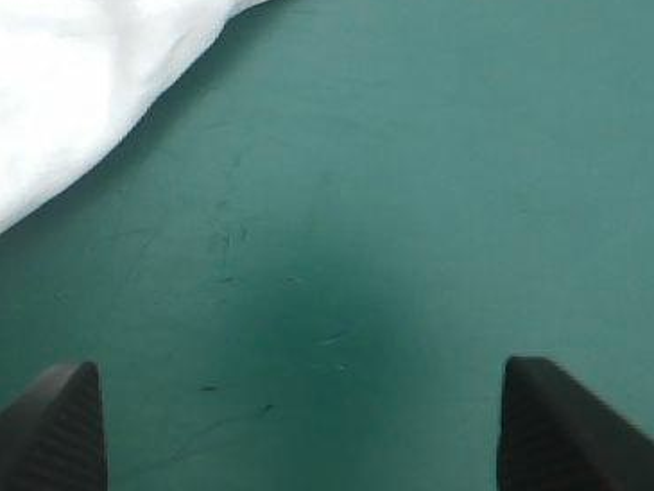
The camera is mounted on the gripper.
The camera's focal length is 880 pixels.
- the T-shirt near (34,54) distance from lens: 280 mm
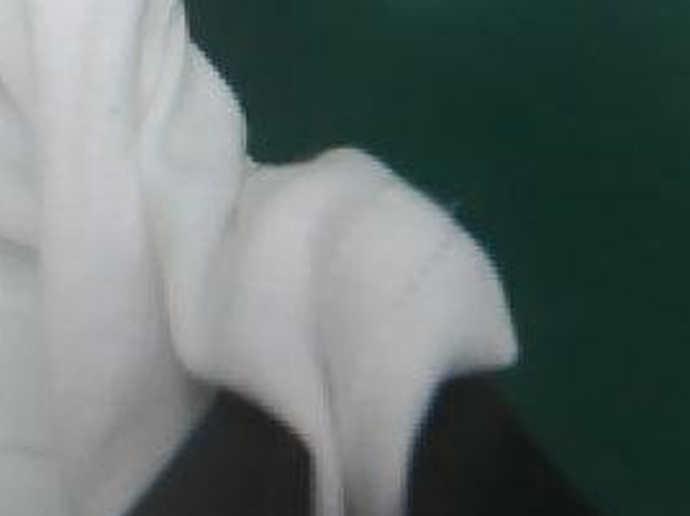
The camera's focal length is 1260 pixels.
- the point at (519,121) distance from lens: 171 mm
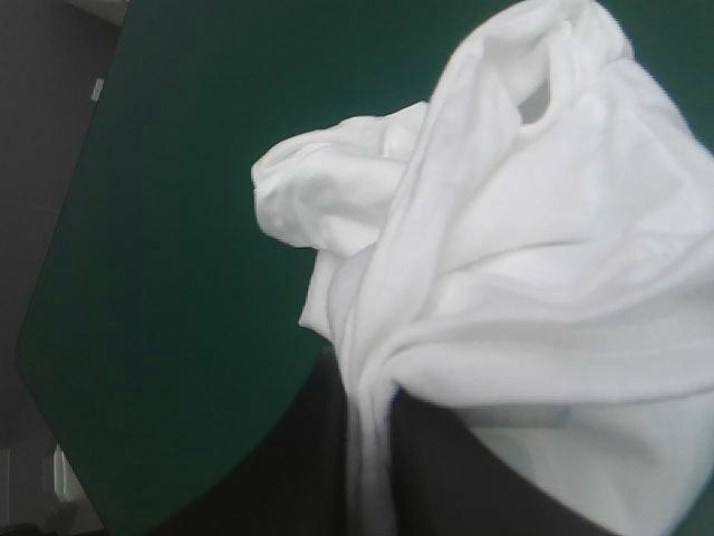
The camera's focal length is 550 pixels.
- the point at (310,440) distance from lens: 82 mm
